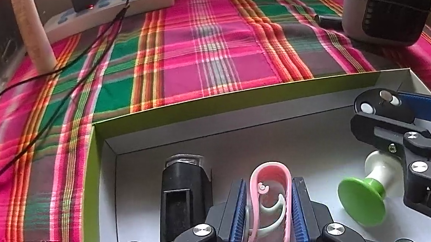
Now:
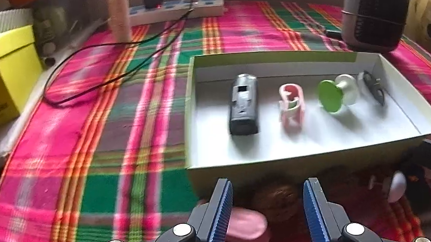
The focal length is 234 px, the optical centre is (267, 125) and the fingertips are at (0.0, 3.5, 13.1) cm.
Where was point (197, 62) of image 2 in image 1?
[102, 131]
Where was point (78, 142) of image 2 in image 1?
out of view
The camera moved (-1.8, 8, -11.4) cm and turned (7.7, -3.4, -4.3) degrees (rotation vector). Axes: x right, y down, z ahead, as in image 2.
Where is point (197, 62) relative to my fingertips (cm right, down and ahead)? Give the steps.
Match in image 1: (102, 131)
Lens distortion: large, but it has little effect on this depth
Without the rotation = (102, 131) rotated by (-7.7, 3.4, 4.3) degrees = (120, 150)
Disparity in y = 150 − 62 = 88 px
Pixels from centre = 150 − 125 = 25 px
Depth = (focal length × move down − pixels from centre × move ahead) / disparity = (234 × 8 − 25 × (-11.4)) / 88 = (1872 − (-285)) / 88 = 2157 / 88 = 24.5 cm
Right of the camera ≈ -7.8 cm
Down from the camera ≈ -7.0 cm
From the fingertips = (right, down, depth) − fingertips = (-7.8, -7.0, 24.5) − (0.0, 3.5, 13.1) = (-7.8, -10.5, 11.4) cm
Would the fingertips close on that exact spot? no
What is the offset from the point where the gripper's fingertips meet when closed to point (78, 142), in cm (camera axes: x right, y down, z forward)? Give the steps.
Match in image 1: out of view, so can't triangulate
Depth by eye ≈ 17.9 cm
Right of the camera ≈ -19.1 cm
Down from the camera ≈ 1.7 cm
From the fingertips = (right, down, depth) − fingertips = (-19.1, 1.7, 17.9) − (0.0, 3.5, 13.1) = (-19.1, -1.8, 4.8) cm
Would the fingertips close on that exact spot? no
